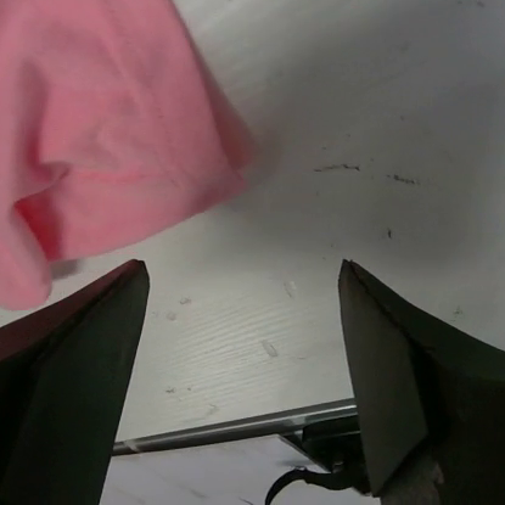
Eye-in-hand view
* **the wrinkled pink cloth at pixel 52,122 side relative to gripper (left/right):** left
* **the wrinkled pink cloth at pixel 52,122 depth along approach from fingertips:** 45 mm
